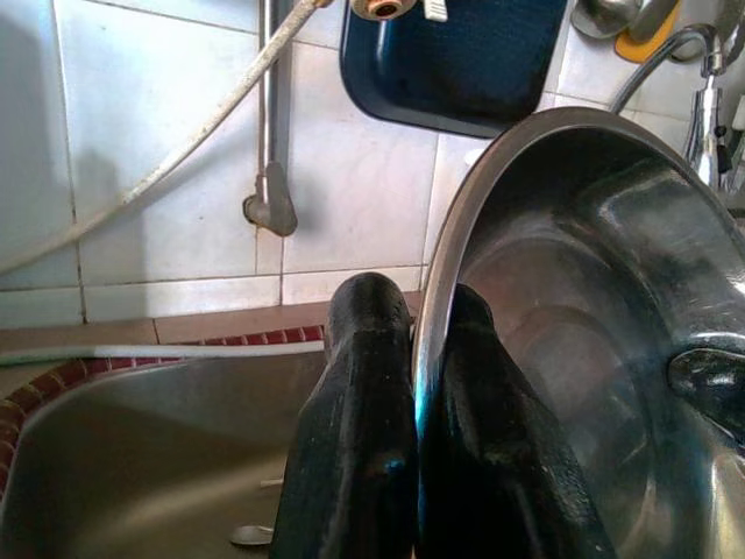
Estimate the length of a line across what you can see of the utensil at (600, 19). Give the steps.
Physical size: about 8.4 cm
Edges: (570, 19), (634, 19)
Apparent size = 634 - 570 = 64 px
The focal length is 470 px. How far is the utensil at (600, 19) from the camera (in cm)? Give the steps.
Distance from the camera = focal length * physical size / apparent size = 470 * 8.4 / 64 = 61.7 cm
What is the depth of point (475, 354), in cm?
7.2
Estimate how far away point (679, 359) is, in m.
0.18
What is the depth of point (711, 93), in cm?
52.5
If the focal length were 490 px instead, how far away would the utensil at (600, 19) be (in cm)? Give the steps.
Distance from the camera = focal length * physical size / apparent size = 490 * 8.4 / 64 = 64.3 cm
